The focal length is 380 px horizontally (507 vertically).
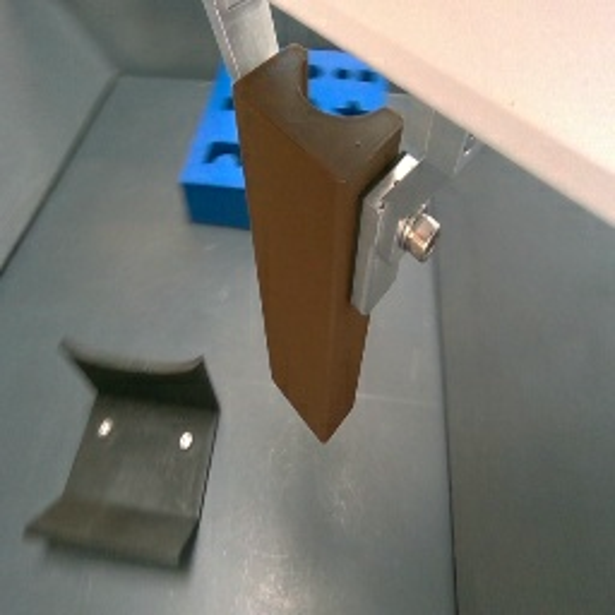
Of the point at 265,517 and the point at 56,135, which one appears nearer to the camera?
the point at 265,517

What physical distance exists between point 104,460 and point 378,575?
0.242 meters

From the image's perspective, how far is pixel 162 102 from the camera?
1.889 ft

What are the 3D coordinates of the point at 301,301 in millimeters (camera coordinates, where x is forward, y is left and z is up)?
(149, 0, 2)

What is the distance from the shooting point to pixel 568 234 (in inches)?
12.06

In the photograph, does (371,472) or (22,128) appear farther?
(22,128)

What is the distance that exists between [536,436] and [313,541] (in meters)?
0.180

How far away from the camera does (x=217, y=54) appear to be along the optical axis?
0.581m

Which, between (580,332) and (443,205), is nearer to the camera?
(580,332)

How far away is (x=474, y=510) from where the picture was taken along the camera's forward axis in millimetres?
288

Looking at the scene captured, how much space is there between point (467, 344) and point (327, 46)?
400 millimetres

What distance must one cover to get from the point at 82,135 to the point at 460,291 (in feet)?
1.761

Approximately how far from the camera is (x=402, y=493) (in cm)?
31.6

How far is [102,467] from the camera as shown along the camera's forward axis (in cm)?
32.4

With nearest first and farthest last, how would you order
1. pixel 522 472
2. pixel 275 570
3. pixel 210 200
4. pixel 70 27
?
pixel 522 472
pixel 275 570
pixel 210 200
pixel 70 27

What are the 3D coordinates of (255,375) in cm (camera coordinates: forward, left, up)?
(36.8, 4.4, -5.0)

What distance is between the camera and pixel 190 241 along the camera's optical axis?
446 millimetres

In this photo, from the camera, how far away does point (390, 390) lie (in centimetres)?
35.8

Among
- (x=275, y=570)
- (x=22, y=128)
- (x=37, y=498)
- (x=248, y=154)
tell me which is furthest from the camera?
(x=22, y=128)

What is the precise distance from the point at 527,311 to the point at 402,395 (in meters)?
0.119

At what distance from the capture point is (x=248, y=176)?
5.29 inches

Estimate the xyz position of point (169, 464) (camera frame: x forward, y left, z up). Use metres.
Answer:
(0.324, 0.114, -0.102)

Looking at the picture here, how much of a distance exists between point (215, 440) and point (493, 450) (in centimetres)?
23.4
